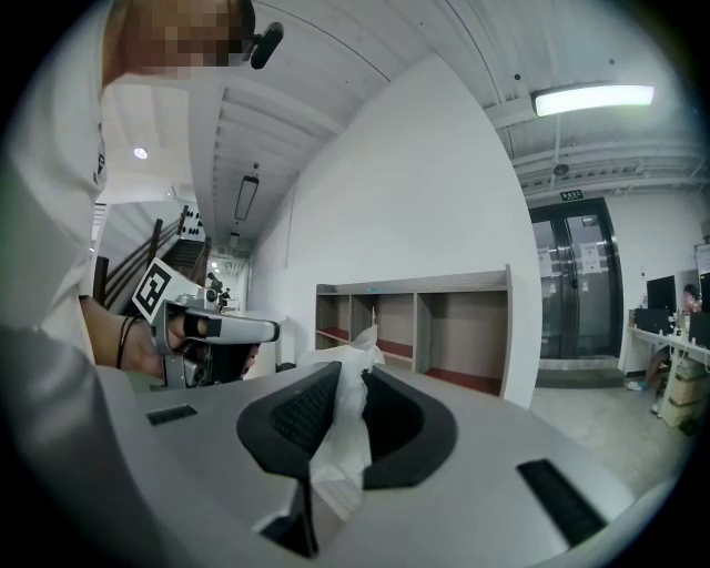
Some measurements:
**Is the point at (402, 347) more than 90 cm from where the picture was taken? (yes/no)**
no

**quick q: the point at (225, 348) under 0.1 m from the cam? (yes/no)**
no

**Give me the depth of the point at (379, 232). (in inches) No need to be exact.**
32 in

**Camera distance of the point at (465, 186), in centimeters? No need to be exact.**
50 cm

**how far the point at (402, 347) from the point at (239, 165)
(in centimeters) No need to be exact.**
271 cm

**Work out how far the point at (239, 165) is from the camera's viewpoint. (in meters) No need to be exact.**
1.68 m

